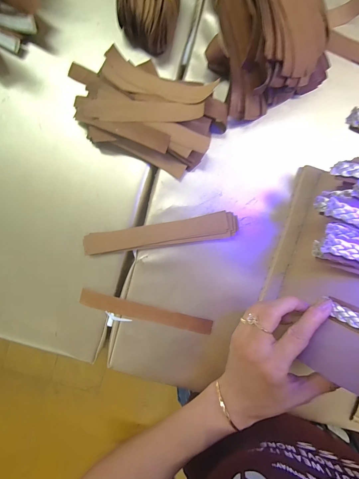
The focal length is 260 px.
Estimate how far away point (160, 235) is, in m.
0.298
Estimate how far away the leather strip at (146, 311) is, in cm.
31.7
